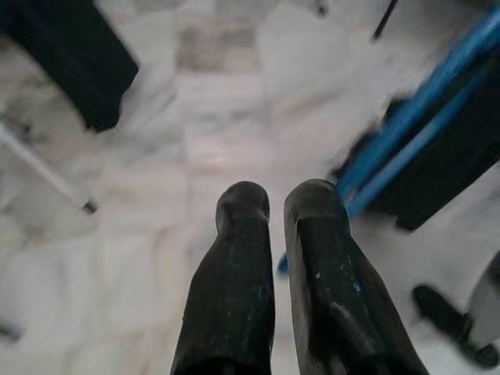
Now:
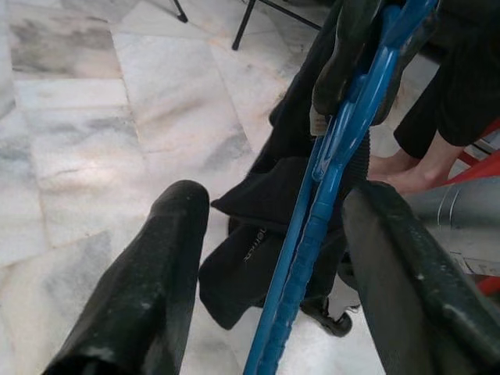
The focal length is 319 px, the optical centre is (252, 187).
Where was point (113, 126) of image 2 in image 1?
[250, 117]
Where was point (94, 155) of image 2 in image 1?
[232, 142]
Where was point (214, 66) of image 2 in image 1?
[351, 57]
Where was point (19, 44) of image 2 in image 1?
[182, 47]
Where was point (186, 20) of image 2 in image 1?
[325, 12]
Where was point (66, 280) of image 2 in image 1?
[201, 249]
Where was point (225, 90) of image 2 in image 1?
[361, 82]
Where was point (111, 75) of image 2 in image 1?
[252, 70]
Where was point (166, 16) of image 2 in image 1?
[306, 11]
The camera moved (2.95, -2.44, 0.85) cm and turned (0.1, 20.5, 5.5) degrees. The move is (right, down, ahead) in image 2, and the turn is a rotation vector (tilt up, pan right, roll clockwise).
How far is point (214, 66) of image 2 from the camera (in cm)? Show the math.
Match in image 1: (351, 57)
Lens distortion: small
With the camera's turn undone = (351, 57) rotated by (-0.1, -20.5, -5.5) degrees = (222, 59)
Disparity in x = 222 − 214 = 8 px, too small to triangulate
Depth by eye ≈ 113.3 cm
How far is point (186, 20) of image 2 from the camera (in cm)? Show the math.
Match in image 1: (325, 12)
Lens distortion: small
With the camera's turn undone = (325, 12) rotated by (-0.1, -20.5, -5.5) degrees = (193, 13)
Disparity in x = 193 − 186 = 7 px, too small to triangulate
Depth by eye ≈ 121.7 cm
